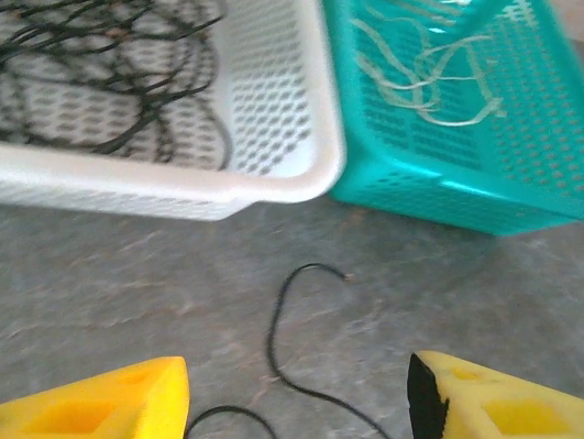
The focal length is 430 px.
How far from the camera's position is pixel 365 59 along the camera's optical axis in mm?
452

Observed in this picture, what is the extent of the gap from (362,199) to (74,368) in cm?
22.3

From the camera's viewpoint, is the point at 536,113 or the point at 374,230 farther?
the point at 536,113

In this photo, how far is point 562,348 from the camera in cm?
37.5

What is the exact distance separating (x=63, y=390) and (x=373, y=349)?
0.258m

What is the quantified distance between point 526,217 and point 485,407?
317 mm

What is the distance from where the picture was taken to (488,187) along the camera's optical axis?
26.8 centimetres

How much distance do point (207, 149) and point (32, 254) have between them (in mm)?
135

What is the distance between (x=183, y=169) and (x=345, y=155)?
13.4 centimetres

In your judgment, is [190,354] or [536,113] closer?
[190,354]

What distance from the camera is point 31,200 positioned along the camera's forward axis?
247 mm

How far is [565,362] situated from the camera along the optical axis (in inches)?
14.53

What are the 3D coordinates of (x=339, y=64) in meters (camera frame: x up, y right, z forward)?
(0.099, 0.030, 0.275)

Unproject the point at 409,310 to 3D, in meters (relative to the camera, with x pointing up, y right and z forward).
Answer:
(-0.070, 0.090, 0.332)

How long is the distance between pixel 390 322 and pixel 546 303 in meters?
0.175

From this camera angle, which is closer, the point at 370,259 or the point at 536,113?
the point at 370,259

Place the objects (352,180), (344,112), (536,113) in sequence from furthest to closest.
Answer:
(536,113) → (352,180) → (344,112)

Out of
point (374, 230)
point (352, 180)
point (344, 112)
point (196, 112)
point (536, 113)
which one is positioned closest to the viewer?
point (344, 112)

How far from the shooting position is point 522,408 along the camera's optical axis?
70 mm

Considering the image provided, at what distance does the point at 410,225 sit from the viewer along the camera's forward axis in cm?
37.4

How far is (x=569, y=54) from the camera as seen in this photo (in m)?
0.410

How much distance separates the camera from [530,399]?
0.069 m

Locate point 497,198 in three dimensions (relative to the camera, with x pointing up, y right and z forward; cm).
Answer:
(1.3, 13.0, 27.2)
